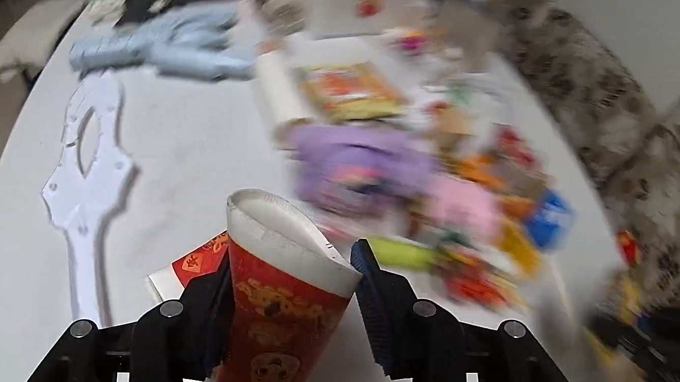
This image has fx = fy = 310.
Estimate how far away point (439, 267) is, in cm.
21.7
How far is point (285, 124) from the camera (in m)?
0.256
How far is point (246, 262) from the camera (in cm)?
8.1
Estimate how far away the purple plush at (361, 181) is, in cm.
21.4
